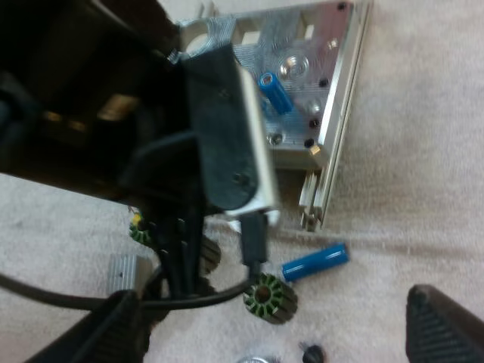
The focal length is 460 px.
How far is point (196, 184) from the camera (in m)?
0.257
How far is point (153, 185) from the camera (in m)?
0.243
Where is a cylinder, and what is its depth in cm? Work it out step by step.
Pixel: (333, 256)
Opposite edges: (283, 274), (346, 251)
Size in pixels = sqrt((346 - 283)**2 + (274 - 251)**2) = 67 px
Real size ~ 6.5 cm
Depth = focal length * real size / size in pixels = 460 * 6.5 / 67 = 44.6 cm
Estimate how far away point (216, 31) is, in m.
0.567
